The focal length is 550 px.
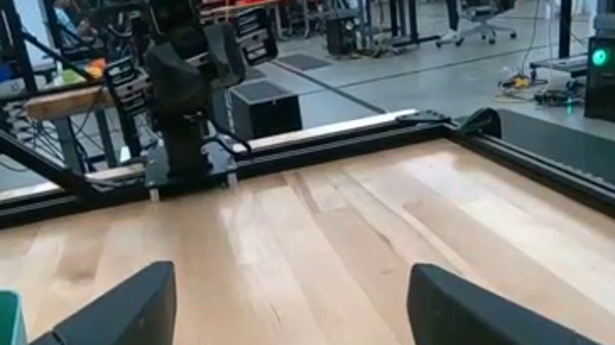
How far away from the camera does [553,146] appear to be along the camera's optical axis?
10.359 ft

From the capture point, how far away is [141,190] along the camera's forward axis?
2.352ft

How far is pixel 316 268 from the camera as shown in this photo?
497mm

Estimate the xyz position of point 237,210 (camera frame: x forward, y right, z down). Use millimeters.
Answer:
(648, -85, 45)

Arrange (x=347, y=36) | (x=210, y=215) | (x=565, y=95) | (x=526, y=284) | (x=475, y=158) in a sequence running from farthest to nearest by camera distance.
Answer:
(x=347, y=36) > (x=565, y=95) > (x=475, y=158) > (x=210, y=215) > (x=526, y=284)

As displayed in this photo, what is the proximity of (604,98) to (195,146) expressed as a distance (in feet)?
10.96

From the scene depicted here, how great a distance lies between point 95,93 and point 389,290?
1.65 m

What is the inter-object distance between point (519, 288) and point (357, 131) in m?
0.43

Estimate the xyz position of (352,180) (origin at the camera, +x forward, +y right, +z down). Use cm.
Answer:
(69.3, 5.2, 1.0)

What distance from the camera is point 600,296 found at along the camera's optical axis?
40.5 centimetres

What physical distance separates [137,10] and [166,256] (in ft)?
0.85

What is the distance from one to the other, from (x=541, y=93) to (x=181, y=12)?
372.5 centimetres

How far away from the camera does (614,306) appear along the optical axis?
392 mm

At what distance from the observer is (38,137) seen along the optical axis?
6.287 ft

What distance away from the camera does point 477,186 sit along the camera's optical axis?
2.053 feet

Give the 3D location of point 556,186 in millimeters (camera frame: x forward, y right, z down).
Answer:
(585, 246, 15)

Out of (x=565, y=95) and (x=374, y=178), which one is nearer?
(x=374, y=178)

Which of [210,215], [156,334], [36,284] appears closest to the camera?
[156,334]

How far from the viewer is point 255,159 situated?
2.519 feet

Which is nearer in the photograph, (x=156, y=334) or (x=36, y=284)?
(x=156, y=334)

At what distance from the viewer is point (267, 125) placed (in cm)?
247.5

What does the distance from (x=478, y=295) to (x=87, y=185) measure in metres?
0.69
